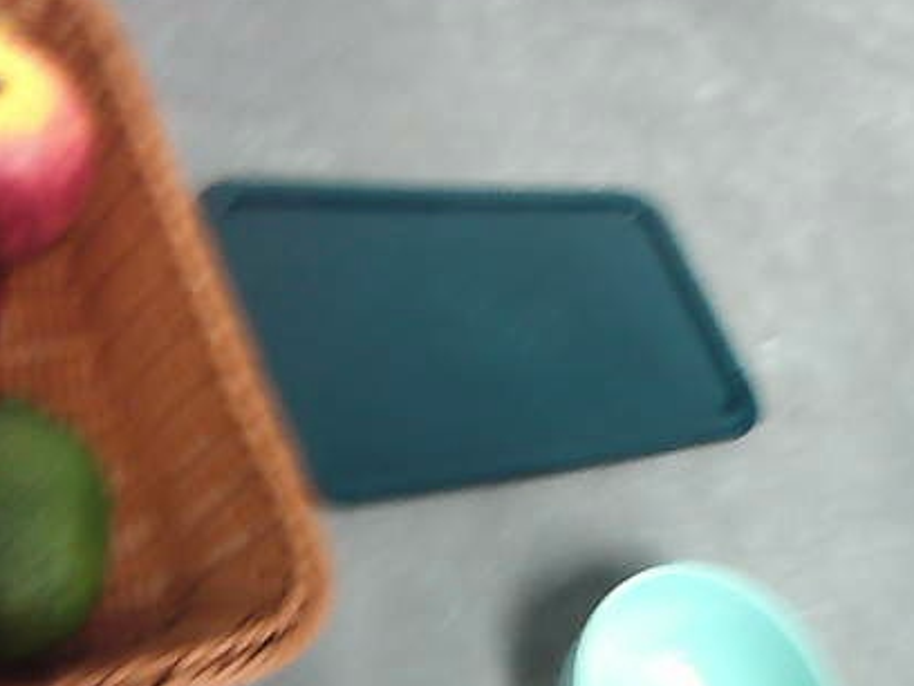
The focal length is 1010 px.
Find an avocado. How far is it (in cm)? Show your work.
Pixel: (5, 527)
Endpoints: (6, 400), (6, 657)
Size in pixels = 657 - 400 = 257 px
Real size ≈ 7.6 cm
Distance = focal length * real size / size in pixels = 1010 * 7.6 / 257 = 29.9 cm
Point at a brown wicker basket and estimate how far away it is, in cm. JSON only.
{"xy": [222, 415], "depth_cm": 34.0}
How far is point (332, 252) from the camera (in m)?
0.458
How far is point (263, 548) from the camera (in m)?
0.329
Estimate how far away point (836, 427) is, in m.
0.579
